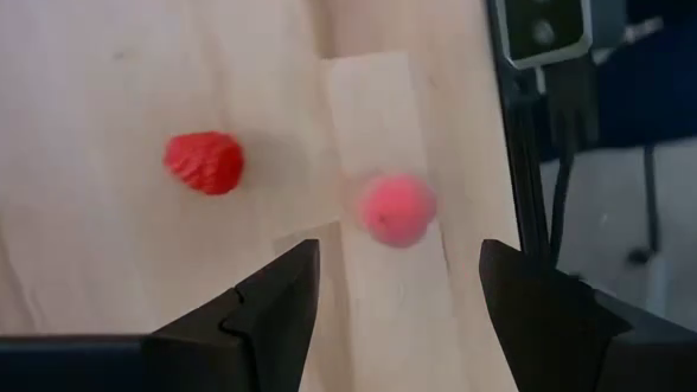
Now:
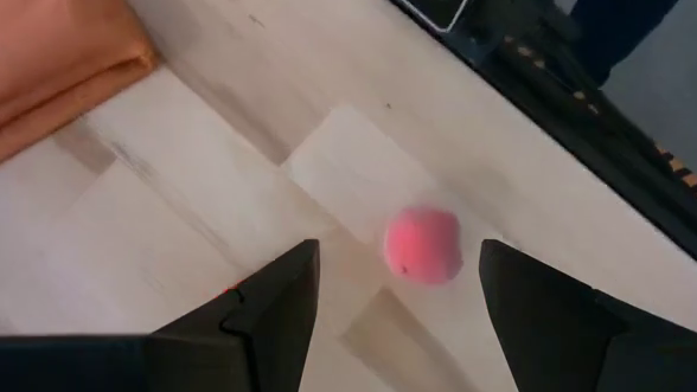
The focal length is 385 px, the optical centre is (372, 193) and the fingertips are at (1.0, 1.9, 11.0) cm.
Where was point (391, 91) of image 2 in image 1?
[441, 74]
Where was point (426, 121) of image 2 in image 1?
[448, 116]
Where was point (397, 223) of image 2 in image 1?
[394, 183]
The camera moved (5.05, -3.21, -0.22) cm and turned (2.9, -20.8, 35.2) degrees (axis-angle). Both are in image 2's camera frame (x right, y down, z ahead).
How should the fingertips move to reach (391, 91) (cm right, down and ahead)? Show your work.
Match in image 1: (441, 74)
Lens distortion: small
Corrected for the turn = (441, 74) rotated by (-2.9, 20.8, -35.2) degrees = (502, 20)
Parallax in x = 502 − 391 = 111 px
Pixels from centre = 502 − 372 = 130 px
Depth = (focal length × move right − pixels from centre × move ahead) / parallax = (385 × 5.05 − 130 × (-0.22)) / 111 = (1944.25 − (-28.6)) / 111 = 1972.85 / 111 = 17.8 cm
Right of the camera = (x − centre x) × depth / focal length = (391 − 372) × 17.8 / 385 = 0.9 cm
Down from the camera = (y − centre y) × depth / focal length = (91 − 193) × 17.8 / 385 = -4.7 cm
Offset = (right, down, depth) − fingertips = (0.9, -4.7, 17.8) − (1.0, 1.9, 11.0) = (-0.1, -6.6, 6.8) cm
Between the fingers? no
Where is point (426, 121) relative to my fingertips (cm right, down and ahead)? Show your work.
Match in image 1: (448, 116)
Lens distortion: small
Corrected for the turn = (448, 116) rotated by (-2.9, 20.8, -35.2) degrees = (537, 49)
Parallax in x = 537 − 426 = 111 px
Pixels from centre = 537 − 372 = 165 px
Depth = (focal length × move right − pixels from centre × move ahead) / parallax = (385 × 5.05 − 165 × (-0.22)) / 111 = (1944.25 − (-36.3)) / 111 = 1980.55 / 111 = 17.8 cm
Right of the camera = (x − centre x) × depth / focal length = (426 − 372) × 17.8 / 385 = 2.5 cm
Down from the camera = (y − centre y) × depth / focal length = (121 − 193) × 17.8 / 385 = -3.3 cm
Offset = (right, down, depth) − fingertips = (2.5, -3.3, 17.8) − (1.0, 1.9, 11.0) = (1.5, -5.2, 6.8) cm
Between the fingers? no
